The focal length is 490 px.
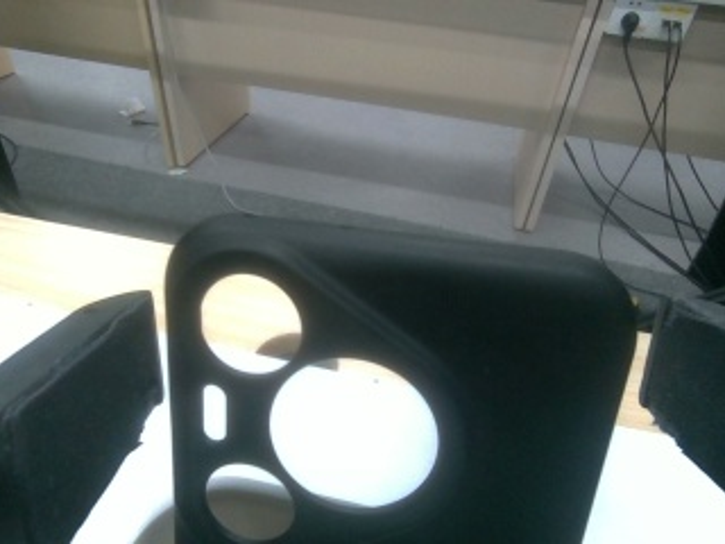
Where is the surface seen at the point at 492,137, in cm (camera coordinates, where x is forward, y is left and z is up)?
(212.6, -55.8, 58.0)

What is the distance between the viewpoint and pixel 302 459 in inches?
8.56

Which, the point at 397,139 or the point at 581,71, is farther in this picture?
the point at 397,139

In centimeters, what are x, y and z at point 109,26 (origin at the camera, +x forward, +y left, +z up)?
(144.2, 75.3, 73.2)

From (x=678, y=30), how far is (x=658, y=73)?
0.10m

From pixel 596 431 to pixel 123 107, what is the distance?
2365 mm

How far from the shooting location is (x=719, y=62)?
1180 mm

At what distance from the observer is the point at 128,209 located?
1510mm

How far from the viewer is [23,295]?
30.9 centimetres

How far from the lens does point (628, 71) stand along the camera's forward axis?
123.9 cm

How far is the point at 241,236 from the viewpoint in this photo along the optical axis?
7.8 centimetres

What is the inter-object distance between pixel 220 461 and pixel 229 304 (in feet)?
0.79

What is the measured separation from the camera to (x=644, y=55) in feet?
3.94

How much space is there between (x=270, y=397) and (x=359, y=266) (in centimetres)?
2.9

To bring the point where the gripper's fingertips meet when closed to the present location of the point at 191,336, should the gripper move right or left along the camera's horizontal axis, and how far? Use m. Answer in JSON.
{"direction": "left", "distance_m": 0.033}

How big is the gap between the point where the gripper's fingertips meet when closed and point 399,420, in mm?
141

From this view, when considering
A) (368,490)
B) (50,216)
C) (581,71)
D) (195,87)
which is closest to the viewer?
(368,490)

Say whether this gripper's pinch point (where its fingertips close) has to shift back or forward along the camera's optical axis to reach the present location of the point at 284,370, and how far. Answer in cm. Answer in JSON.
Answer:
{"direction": "back", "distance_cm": 2.9}

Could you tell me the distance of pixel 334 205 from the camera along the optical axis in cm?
161.4

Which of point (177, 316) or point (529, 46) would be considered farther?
point (529, 46)

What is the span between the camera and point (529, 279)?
0.08m

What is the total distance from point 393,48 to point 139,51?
2.537 feet

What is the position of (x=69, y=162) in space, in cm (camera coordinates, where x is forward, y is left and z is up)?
(170.7, 103.5, 38.7)

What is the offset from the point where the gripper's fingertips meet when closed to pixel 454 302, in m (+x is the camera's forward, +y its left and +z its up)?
(-0.036, -0.007, 0.002)

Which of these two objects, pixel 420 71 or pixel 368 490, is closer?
pixel 368 490

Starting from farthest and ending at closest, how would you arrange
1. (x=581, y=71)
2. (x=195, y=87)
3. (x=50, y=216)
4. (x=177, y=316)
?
1. (x=195, y=87)
2. (x=50, y=216)
3. (x=581, y=71)
4. (x=177, y=316)

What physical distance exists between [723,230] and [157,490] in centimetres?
122.2
